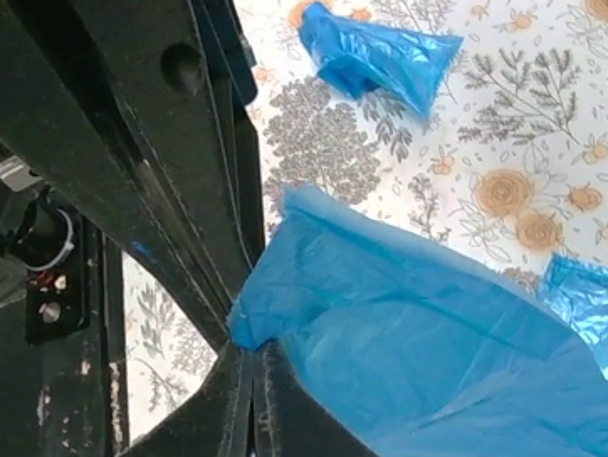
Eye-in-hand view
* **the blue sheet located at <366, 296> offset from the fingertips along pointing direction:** 1.7cm
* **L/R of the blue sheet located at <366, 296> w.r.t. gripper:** Right
